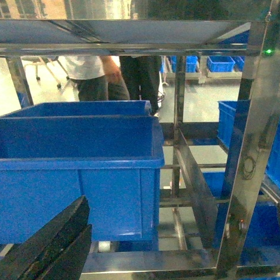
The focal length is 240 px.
Ignoring sideways offset, the big blue crate at pixel <66, 175> is ahead of the fingertips along the approach axis by 231 millimetres.
The left/right displacement of the big blue crate at pixel <66, 175> relative to the tool tip is 169 millimetres to the left.
